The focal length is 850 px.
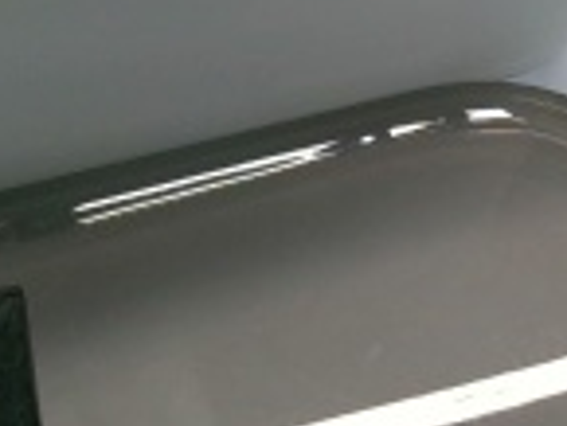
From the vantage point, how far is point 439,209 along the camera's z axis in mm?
142

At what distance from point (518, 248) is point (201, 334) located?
56 millimetres

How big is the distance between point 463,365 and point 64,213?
64 millimetres

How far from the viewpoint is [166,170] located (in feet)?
0.452

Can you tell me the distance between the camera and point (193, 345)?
11.9cm

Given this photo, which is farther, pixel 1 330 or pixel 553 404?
pixel 553 404

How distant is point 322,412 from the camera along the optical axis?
4.52 inches

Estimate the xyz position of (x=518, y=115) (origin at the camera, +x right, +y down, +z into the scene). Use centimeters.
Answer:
(4.5, -1.9, 16.2)

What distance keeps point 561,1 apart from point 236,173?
0.072m

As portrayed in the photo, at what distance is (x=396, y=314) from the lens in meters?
0.128

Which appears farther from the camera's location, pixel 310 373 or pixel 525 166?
pixel 525 166

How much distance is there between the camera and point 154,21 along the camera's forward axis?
11.9 cm

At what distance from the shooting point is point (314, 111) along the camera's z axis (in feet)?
0.491

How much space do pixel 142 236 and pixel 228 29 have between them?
0.107ft

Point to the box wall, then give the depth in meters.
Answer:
[29,13], 0.109 meters

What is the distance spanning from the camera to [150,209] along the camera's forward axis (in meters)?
0.133

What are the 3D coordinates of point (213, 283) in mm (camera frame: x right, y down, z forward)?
(-10, 11, 126)
